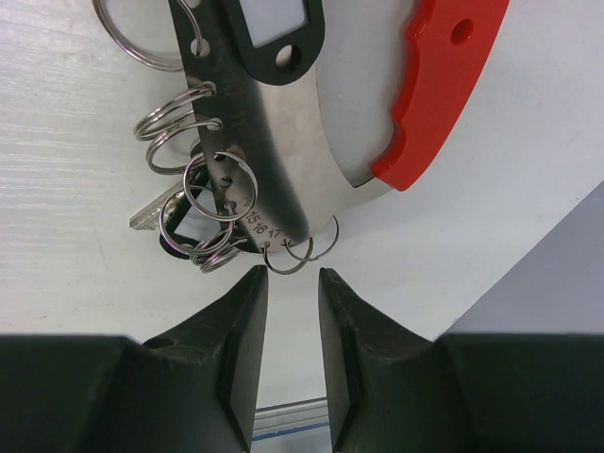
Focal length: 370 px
Query: Could you estimate how far the surface at (100, 56) is from the camera?
(a) 0.135 metres
(b) 0.328 metres
(c) 0.211 metres
(d) 0.087 metres
Result: (d)
Query: Tell me: the surface at (336, 329) or the surface at (437, 249), which is nearer the camera?
(a) the surface at (336, 329)
(b) the surface at (437, 249)
Result: (a)
Query: farther from camera: the surface at (476, 56) or the surface at (61, 271)?
(a) the surface at (61, 271)
(b) the surface at (476, 56)
Result: (a)
Query: If I drew a straight line from the surface at (21, 205) to the surface at (61, 271), how long would it be?
(a) 0.018 metres
(b) 0.033 metres
Result: (b)
Query: Compute the depth of the surface at (530, 57) in camera coordinates.
(a) 0.072 metres
(b) 0.121 metres
Result: (b)
Query: Find the depth of the surface at (21, 205).
(a) 0.109 metres
(b) 0.066 metres
(c) 0.296 metres
(d) 0.180 metres
Result: (a)
